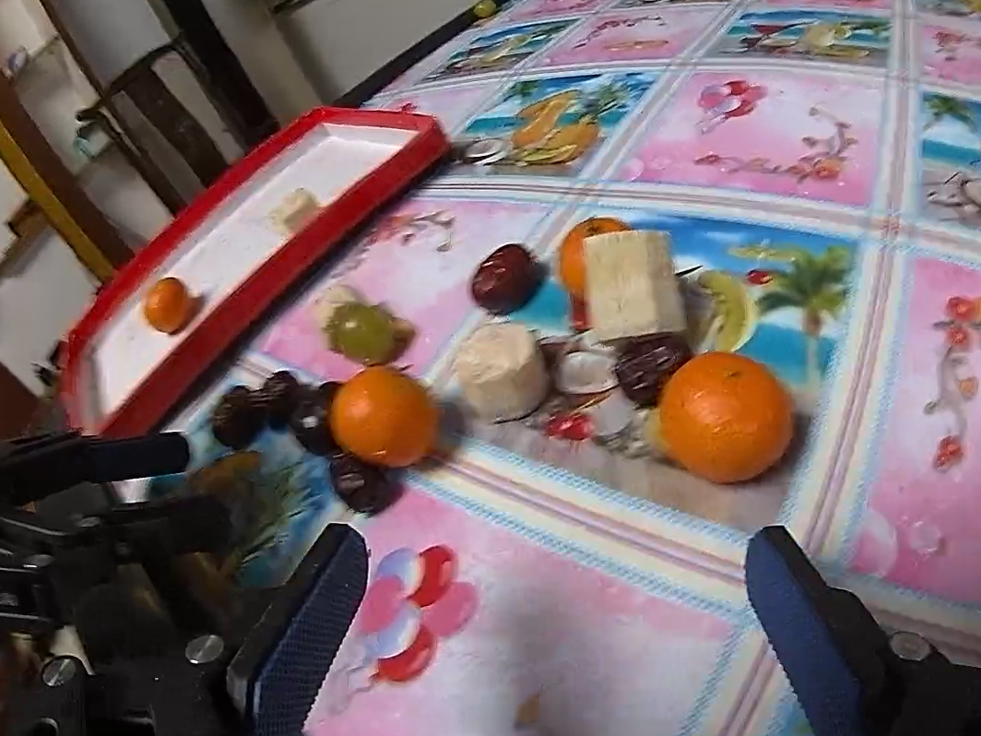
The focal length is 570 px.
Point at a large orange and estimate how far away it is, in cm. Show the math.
Position in the image: (726, 421)
Edge pixels: (664, 386), (787, 448)
Size in the image = √((787 − 664)² + (448 − 386)²) = 138 px
Physical size ≈ 3.7 cm
Distance from the camera = focal length × physical size ÷ size in the image = 570 × 3.7 ÷ 138 = 15.3 cm
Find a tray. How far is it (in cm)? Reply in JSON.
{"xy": [126, 374], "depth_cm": 31.4}
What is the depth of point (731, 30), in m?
0.36
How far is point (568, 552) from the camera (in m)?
0.16
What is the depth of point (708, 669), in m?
0.13
